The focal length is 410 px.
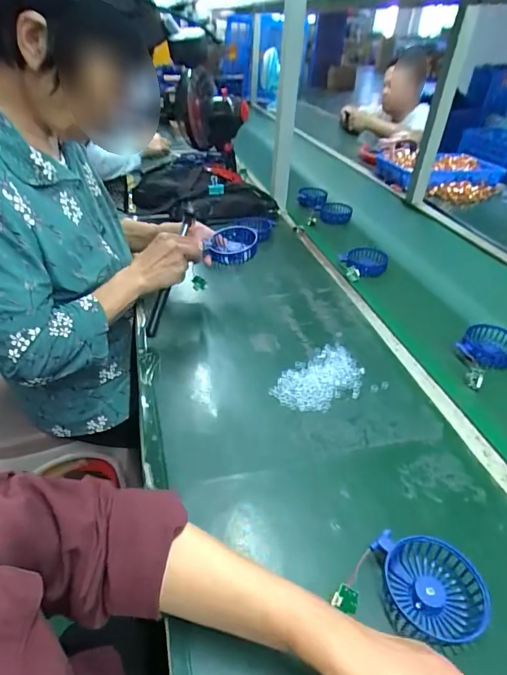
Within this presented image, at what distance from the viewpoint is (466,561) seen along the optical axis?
0.398 meters

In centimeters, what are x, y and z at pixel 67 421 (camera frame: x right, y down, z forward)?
(-34.6, 15.6, 74.6)

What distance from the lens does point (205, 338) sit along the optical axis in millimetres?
723

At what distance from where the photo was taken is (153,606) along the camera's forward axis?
0.341 m

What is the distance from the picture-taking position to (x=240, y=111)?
1.093 m

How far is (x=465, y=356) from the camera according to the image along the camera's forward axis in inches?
26.97

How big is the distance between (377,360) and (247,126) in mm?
1371

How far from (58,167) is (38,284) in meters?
0.179

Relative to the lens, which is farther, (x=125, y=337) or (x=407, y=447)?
(x=125, y=337)

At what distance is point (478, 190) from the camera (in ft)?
4.320

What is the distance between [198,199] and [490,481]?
2.955ft

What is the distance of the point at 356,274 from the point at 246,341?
32.0 centimetres

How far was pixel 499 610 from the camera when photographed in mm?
400

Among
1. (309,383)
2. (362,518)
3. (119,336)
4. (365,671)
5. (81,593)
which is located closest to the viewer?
(365,671)

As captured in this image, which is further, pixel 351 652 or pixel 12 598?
pixel 351 652

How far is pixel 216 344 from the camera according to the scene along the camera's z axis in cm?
70.9

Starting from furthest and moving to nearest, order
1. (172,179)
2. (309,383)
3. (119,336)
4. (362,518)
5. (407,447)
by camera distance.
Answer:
1. (172,179)
2. (119,336)
3. (309,383)
4. (407,447)
5. (362,518)

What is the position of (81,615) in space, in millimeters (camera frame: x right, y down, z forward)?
(-139, 224, 316)

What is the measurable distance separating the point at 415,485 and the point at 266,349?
0.302 meters

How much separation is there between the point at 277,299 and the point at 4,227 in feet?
1.540

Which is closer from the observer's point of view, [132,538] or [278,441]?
[132,538]

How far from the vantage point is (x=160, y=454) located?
1.685 ft

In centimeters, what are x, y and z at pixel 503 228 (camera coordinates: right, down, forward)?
(69.9, -30.4, 120.4)
